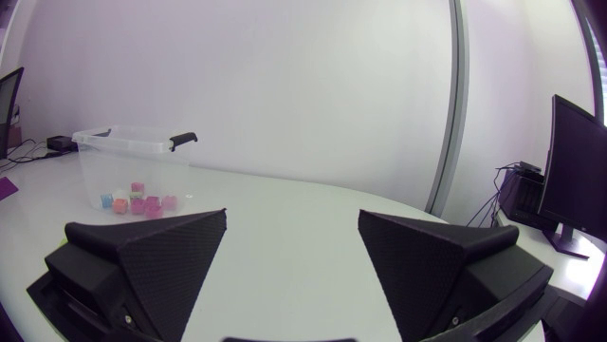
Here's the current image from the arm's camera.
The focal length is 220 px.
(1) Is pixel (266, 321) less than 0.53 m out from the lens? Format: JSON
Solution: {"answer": true}
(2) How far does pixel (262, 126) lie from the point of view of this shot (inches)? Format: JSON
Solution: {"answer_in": 30.1}
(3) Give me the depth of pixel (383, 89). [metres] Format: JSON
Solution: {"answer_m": 0.752}
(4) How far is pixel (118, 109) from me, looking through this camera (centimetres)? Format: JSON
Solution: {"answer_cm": 71.0}
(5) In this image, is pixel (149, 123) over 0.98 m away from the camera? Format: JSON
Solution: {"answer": false}
